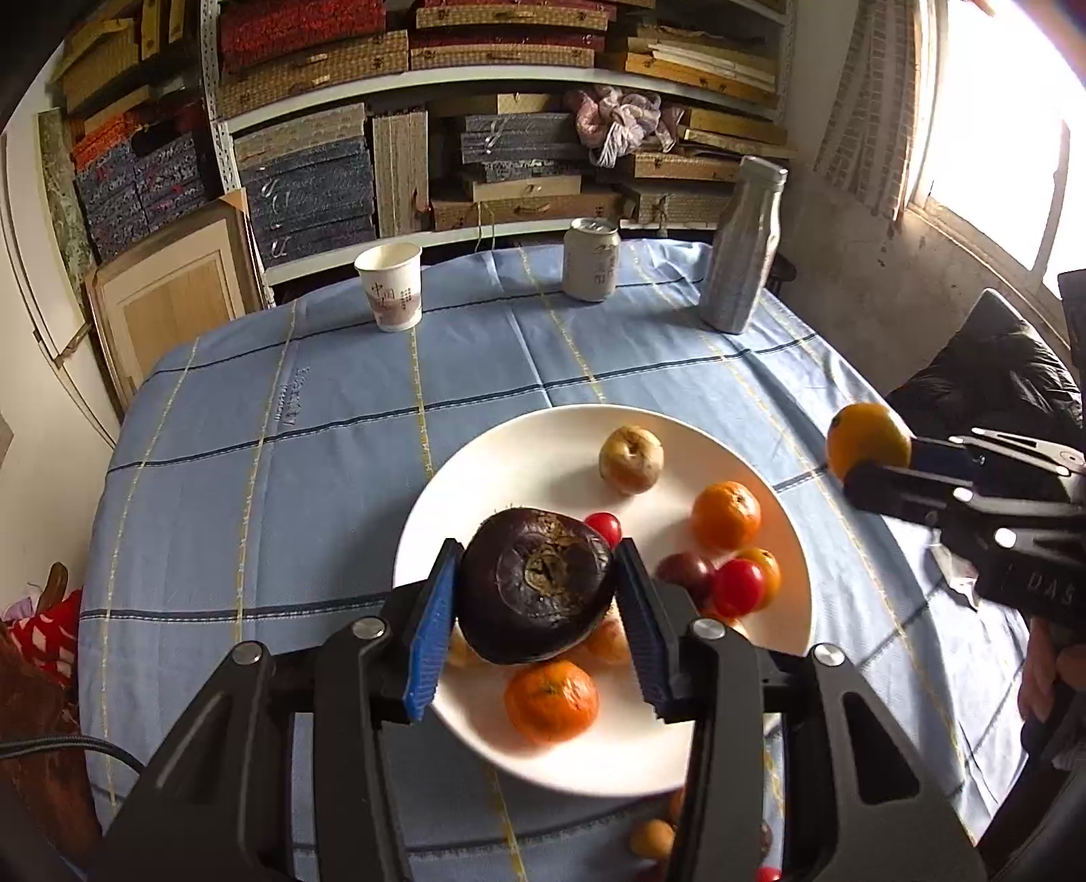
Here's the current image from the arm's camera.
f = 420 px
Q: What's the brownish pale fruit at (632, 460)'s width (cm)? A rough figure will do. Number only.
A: 4
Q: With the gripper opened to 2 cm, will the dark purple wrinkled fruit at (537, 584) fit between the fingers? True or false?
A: False
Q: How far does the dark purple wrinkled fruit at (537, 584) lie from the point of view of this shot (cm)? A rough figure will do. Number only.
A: 10
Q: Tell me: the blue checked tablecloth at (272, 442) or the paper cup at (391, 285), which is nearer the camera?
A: blue checked tablecloth
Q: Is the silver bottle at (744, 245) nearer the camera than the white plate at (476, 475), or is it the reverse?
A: white plate
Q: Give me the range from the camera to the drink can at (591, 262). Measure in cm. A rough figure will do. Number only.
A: 43
